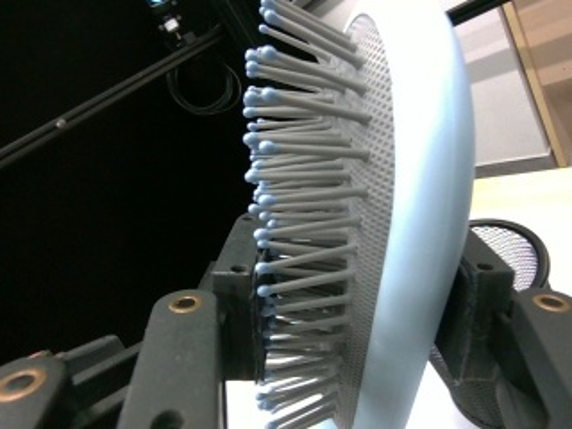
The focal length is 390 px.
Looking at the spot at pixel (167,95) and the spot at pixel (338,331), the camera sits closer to the spot at pixel (338,331).
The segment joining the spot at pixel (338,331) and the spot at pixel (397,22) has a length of 6.3 cm.
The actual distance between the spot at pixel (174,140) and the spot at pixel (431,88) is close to 143.2 cm.
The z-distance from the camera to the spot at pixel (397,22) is 6.8 cm.
